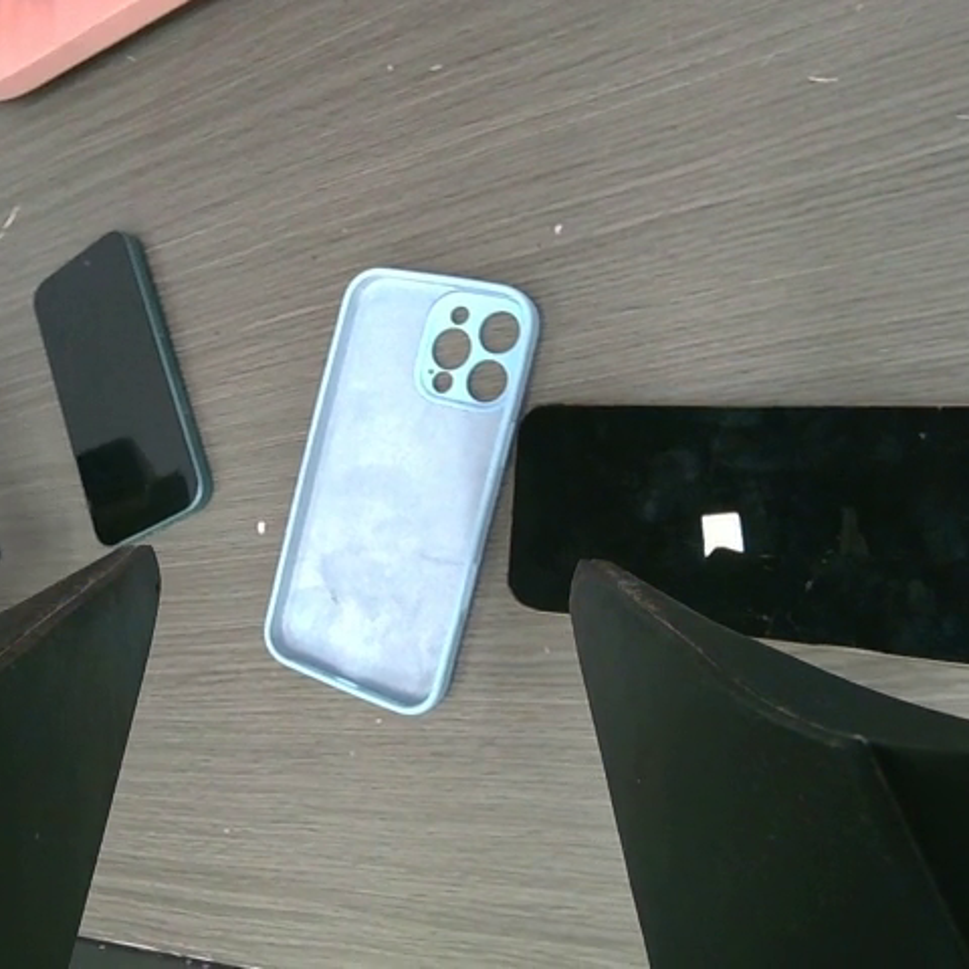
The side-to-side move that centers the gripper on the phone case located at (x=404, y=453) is 1.4 centimeters right.
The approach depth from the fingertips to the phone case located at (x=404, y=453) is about 12.9 centimeters.
